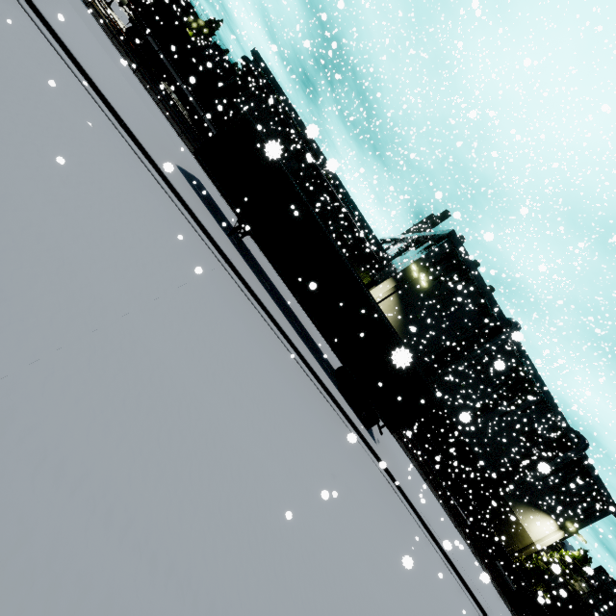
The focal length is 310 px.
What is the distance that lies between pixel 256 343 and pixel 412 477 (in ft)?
47.7

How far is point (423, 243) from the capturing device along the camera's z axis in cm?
3978

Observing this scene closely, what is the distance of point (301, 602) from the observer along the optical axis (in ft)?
14.5

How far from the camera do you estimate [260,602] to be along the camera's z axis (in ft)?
12.5

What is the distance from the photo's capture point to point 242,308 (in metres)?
10.1

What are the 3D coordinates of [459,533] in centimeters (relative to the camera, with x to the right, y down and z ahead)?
(1110, 1653, 2256)

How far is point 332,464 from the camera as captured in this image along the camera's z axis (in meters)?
8.80

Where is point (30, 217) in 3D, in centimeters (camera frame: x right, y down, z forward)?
(-387, -127, 429)

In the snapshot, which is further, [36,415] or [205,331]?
[205,331]

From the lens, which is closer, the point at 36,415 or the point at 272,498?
the point at 36,415

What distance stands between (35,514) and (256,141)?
1321 centimetres

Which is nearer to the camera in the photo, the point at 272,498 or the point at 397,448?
the point at 272,498

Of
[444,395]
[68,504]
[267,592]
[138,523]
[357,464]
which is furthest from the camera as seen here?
[444,395]

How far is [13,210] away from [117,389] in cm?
279

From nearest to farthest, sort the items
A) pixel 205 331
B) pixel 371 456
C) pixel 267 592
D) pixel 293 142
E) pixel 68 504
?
pixel 68 504 < pixel 267 592 < pixel 205 331 < pixel 371 456 < pixel 293 142

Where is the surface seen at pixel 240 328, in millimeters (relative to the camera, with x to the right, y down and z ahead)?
(-1942, 592, 8812)

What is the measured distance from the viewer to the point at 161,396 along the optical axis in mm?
4434

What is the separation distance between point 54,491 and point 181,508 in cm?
142

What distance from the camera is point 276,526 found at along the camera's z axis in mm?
4945

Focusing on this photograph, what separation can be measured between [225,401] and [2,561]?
12.3ft

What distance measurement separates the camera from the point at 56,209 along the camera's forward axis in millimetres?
4879

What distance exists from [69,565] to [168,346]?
3.22 m

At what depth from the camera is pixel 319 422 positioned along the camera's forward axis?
1003 centimetres
